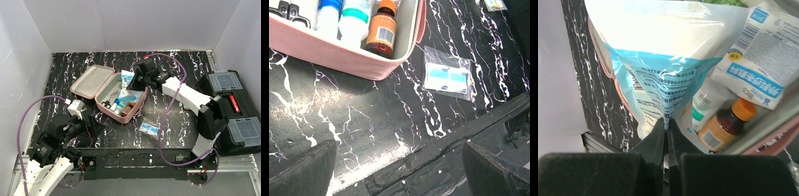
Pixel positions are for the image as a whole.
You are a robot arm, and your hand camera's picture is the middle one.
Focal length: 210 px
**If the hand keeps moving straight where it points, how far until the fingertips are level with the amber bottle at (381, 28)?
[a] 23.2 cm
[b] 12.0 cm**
a

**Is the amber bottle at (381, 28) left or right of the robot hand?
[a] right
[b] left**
b

